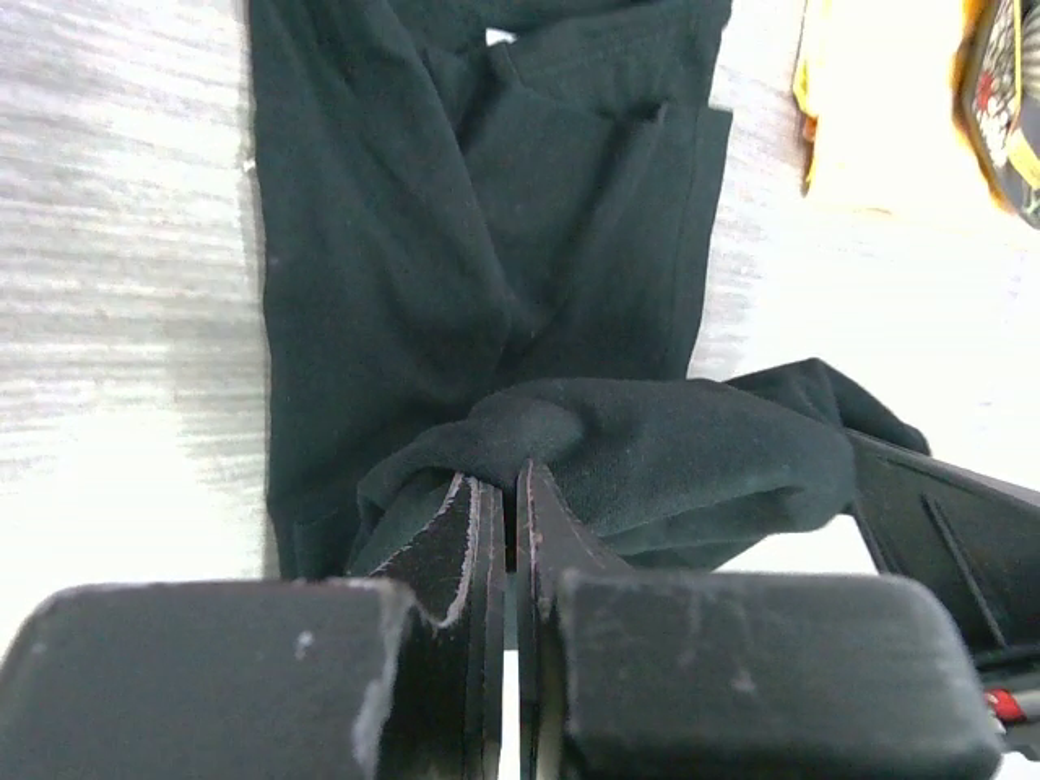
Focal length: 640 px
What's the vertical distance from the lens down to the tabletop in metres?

Roughly 0.222 m

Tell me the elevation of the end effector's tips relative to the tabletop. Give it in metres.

Roughly 0.104 m

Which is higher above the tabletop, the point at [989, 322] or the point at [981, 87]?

The point at [981, 87]

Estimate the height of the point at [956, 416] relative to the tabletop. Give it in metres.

Roughly 0.000 m

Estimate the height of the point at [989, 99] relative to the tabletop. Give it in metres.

Roughly 0.026 m

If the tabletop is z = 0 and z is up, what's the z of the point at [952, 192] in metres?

Roughly 0.017 m

